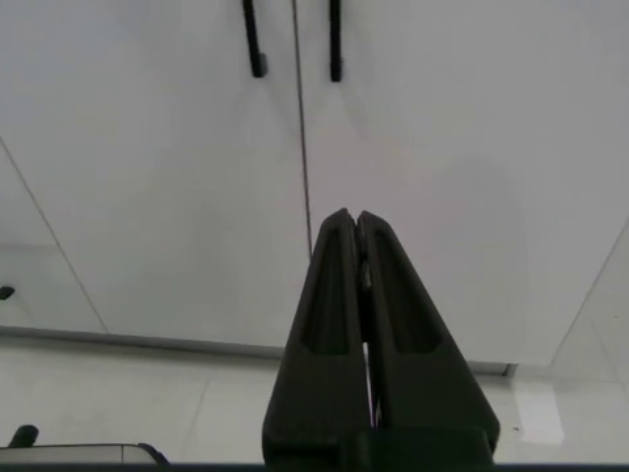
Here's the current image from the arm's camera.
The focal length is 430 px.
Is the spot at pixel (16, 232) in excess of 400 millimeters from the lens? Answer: Yes
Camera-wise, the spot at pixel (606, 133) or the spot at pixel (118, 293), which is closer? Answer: The spot at pixel (606, 133)
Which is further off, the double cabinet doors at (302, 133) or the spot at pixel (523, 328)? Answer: The spot at pixel (523, 328)
